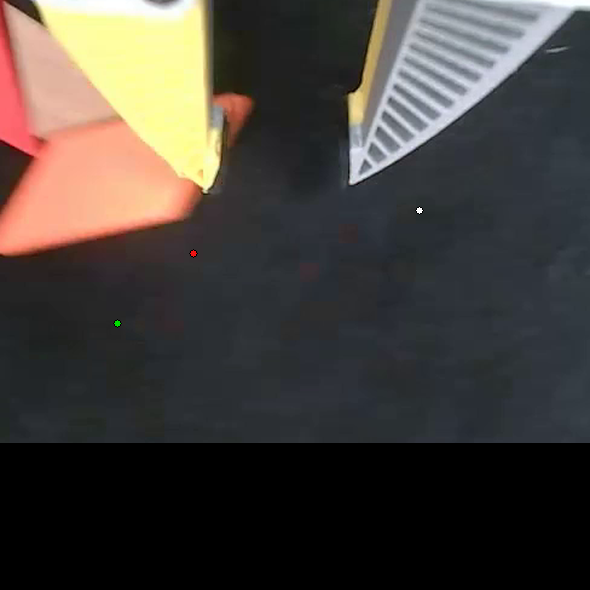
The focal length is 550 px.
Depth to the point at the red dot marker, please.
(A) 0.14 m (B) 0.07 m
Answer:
A
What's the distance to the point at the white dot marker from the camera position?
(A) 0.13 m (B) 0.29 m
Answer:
A
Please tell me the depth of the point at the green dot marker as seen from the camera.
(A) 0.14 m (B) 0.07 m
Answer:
A
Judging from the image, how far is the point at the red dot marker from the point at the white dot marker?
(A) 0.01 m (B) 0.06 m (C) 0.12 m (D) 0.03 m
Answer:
B
